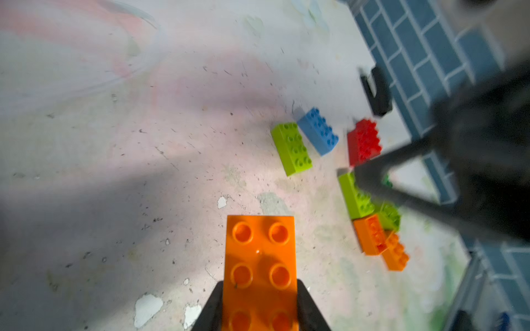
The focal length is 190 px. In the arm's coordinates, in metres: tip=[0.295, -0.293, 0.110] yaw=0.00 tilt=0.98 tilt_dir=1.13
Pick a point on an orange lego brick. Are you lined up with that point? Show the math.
Orange lego brick: at (259, 258)
Where the gripper would land, going straight down: (259, 282)
Error right in the image ≈ -0.010 m
Error up in the image ≈ 0.011 m
Image right, in the arm's axes = (cos(yaw), sin(yaw)) = (cos(0.00), sin(0.00)) = (1.000, 0.000)
Image up, in the arm's axes = (-sin(yaw), cos(yaw)) = (0.000, 1.000)
Move = error right × image right + error up × image up = -0.010 × (1.000, 0.000) + 0.011 × (0.000, 1.000) = (-0.010, 0.011) m
Target = tip + move = (0.295, -0.293) + (-0.010, 0.011) = (0.285, -0.282) m
Distance to move = √((-0.010)² + 0.011²) = 0.015 m
Lined up (within 0.02 m)? 0.015 < 0.02, so yes
